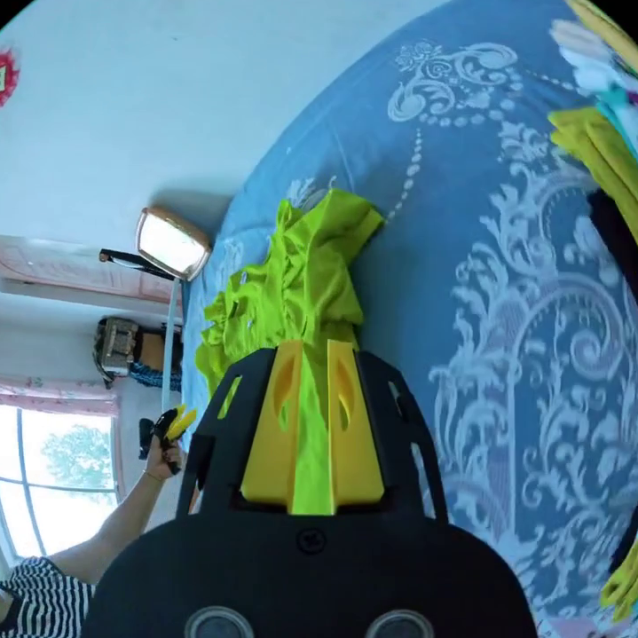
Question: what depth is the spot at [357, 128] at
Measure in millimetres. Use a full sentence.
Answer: The distance from the camera to the spot at [357, 128] comes out to 348 mm.

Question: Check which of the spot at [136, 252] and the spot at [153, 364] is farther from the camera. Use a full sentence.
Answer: Of the spot at [136, 252] and the spot at [153, 364], the camera is farther from the spot at [153, 364].

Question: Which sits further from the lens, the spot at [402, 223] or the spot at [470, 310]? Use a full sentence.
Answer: Of the two, the spot at [470, 310] and the spot at [402, 223], the farther is the spot at [402, 223].

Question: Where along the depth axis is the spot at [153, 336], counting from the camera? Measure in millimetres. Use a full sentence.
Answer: The depth of the spot at [153, 336] is 2117 mm.

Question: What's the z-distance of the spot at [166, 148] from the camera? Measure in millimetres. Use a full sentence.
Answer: From the viewpoint of this photo, the spot at [166, 148] is 576 mm away.

